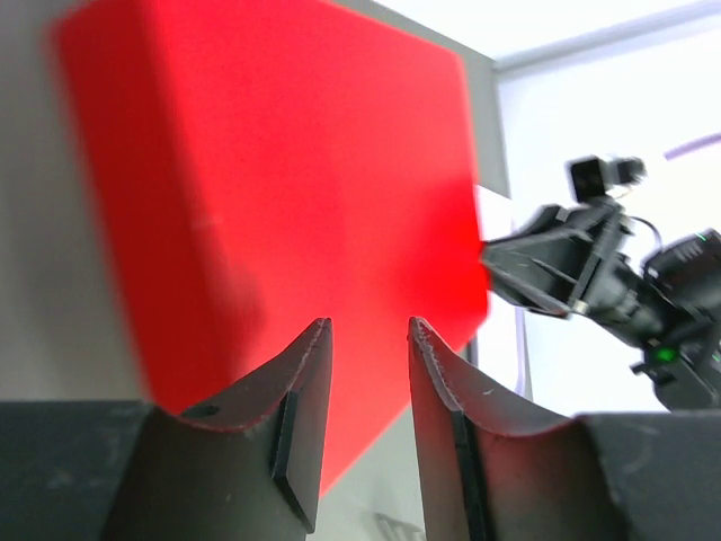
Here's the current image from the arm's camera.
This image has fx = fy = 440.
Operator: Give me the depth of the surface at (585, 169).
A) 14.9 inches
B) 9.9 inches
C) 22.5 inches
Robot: A
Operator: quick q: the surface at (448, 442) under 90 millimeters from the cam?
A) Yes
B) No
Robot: A
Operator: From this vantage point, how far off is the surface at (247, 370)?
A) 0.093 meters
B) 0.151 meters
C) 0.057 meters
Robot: B
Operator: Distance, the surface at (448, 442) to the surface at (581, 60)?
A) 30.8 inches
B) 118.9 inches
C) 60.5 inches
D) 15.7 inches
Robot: A
